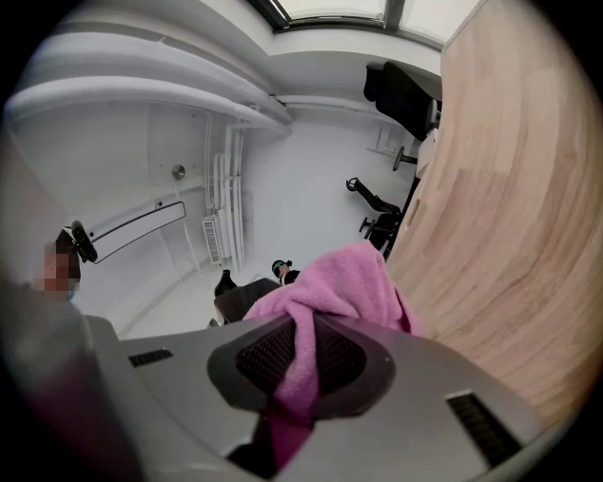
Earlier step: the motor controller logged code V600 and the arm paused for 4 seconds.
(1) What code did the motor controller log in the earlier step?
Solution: V600
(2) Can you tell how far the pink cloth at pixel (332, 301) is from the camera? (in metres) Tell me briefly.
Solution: About 0.10 m from the camera.
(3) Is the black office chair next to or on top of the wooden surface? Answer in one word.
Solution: Next
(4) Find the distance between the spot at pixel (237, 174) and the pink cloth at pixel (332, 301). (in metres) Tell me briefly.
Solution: About 2.56 m.
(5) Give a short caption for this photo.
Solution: Fisheye view of a white-floored room
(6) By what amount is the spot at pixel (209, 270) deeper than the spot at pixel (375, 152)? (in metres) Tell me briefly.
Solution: About 1.23 m further away.
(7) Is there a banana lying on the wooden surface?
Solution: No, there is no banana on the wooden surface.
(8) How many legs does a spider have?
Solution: Eight legs
